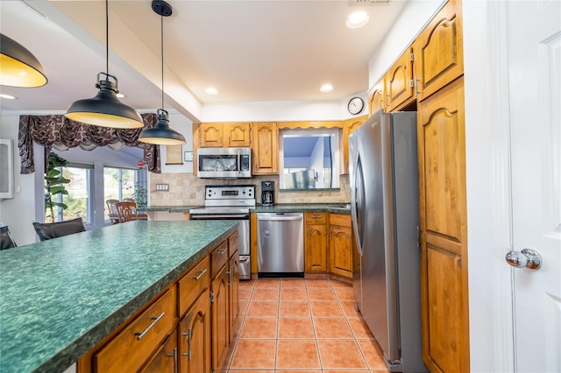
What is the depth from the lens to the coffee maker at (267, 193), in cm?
343.2
